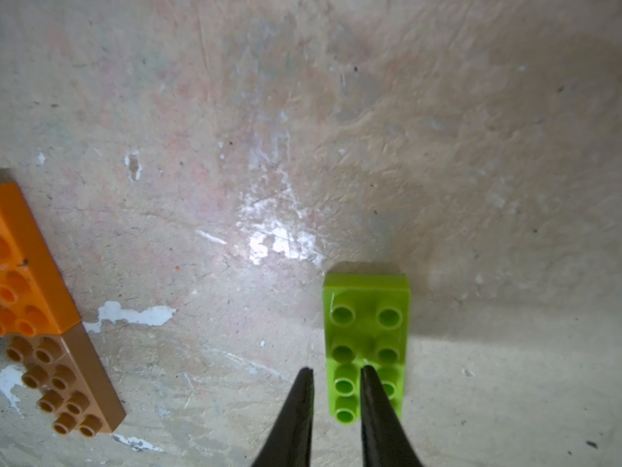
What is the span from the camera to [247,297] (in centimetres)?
11.5

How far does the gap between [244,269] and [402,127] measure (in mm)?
77

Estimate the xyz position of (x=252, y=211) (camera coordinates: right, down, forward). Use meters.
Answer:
(-0.021, -0.008, 0.100)

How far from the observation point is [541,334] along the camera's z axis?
0.094m

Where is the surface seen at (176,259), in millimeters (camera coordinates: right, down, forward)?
(-55, 10, 115)

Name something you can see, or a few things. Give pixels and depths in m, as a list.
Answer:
- lime green studded plastic brick [367, 323]: 0.096 m

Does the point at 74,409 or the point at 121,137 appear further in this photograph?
the point at 74,409

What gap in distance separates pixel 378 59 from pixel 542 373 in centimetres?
12.9

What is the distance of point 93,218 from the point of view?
0.115 m

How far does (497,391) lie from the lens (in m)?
0.108

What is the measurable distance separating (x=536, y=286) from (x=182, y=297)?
0.468 ft

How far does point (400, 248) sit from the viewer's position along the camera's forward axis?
0.094 metres

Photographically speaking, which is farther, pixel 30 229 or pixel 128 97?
pixel 30 229

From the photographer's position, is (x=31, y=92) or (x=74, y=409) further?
(x=74, y=409)

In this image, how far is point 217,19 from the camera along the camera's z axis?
0.263 ft

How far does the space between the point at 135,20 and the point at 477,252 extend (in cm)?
13.1

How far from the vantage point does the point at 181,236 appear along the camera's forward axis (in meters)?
0.110

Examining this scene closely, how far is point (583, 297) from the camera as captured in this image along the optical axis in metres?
0.086
